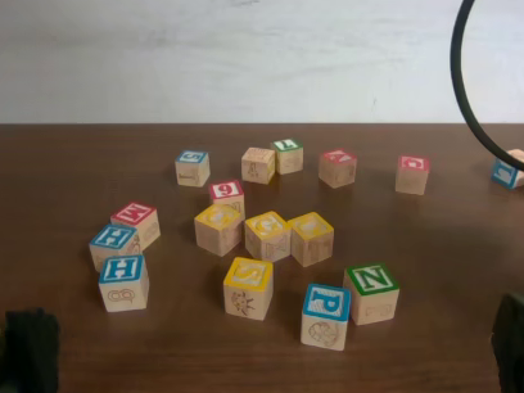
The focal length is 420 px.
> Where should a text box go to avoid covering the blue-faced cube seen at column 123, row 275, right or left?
right
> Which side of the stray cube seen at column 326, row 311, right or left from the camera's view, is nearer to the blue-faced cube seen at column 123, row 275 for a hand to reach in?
left
